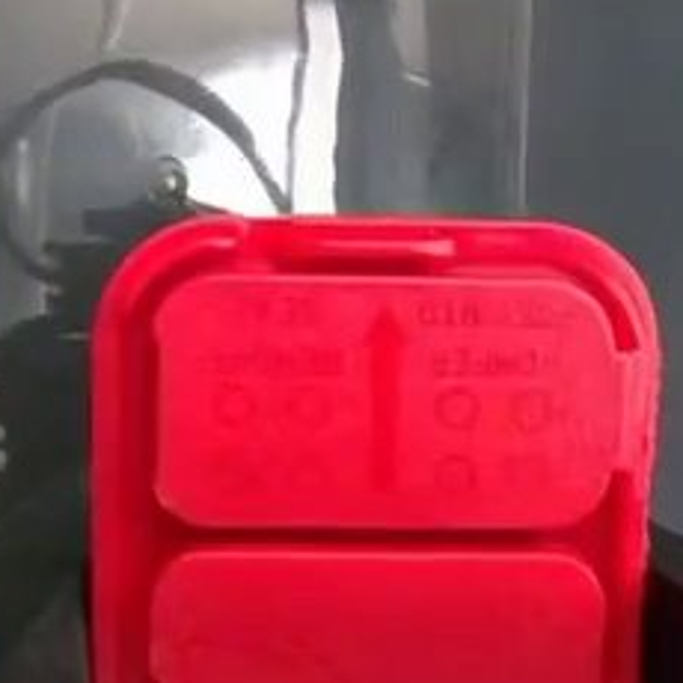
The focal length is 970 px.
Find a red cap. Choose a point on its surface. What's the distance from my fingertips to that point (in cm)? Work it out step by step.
Where the fingertips would meet: at (344, 535), depth ≈ 10.9 cm
Red cap: at (369, 571), depth ≈ 7.3 cm
Forward = object depth - fingertip depth = 7.3 - 10.9 = -3.6 cm
Right of the fingertips ≈ -0.2 cm
Down from the fingertips ≈ -0.3 cm
Total distance = √(forward² + right² + down²) = √((-3.6)² + (-0.2)² + (-0.3)²) = 3.6 cm
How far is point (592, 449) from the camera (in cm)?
7.4
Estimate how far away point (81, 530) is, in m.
0.092
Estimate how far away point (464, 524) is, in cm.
7.3
